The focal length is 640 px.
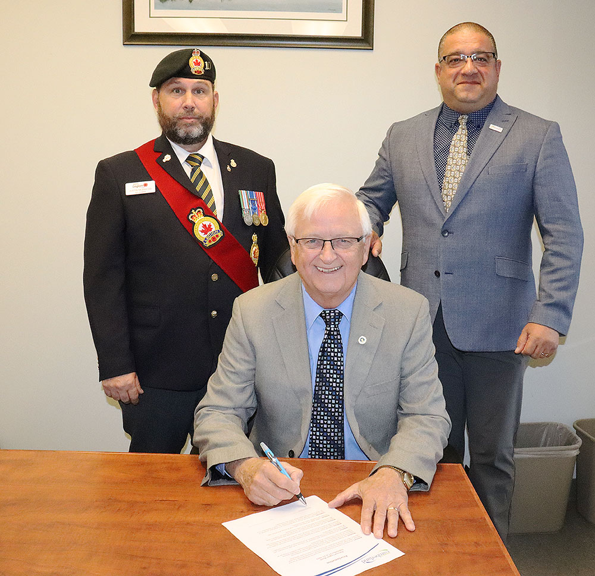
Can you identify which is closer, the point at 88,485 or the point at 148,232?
the point at 88,485

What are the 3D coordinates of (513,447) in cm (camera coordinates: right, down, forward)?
(79, 59, 236)

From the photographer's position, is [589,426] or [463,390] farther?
[589,426]

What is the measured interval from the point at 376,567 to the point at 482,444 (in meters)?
1.34

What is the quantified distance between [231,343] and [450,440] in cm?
111

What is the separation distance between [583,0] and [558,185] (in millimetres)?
1332

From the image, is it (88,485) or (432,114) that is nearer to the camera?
(88,485)

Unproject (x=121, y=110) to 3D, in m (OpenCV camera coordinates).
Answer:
(-0.83, -0.84, 3.04)

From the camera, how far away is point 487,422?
90.9 inches

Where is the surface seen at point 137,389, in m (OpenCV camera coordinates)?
(-0.55, 0.35, 2.22)

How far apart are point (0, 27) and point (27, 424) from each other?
6.31 ft

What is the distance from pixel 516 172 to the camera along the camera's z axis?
221 centimetres

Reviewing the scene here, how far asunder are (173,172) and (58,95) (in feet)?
3.84

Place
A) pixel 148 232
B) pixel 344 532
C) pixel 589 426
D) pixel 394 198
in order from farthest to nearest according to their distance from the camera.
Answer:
pixel 589 426 > pixel 394 198 > pixel 148 232 > pixel 344 532

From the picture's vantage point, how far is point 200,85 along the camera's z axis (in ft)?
7.46

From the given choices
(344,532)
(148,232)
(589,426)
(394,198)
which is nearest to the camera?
(344,532)

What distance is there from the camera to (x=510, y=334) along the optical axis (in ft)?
7.49

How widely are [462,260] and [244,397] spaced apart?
98cm

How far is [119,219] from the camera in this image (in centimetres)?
217

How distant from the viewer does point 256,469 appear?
1374 mm

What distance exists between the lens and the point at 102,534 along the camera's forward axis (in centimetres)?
120

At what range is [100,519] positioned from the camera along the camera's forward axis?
1246mm

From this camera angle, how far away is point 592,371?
3.23 metres
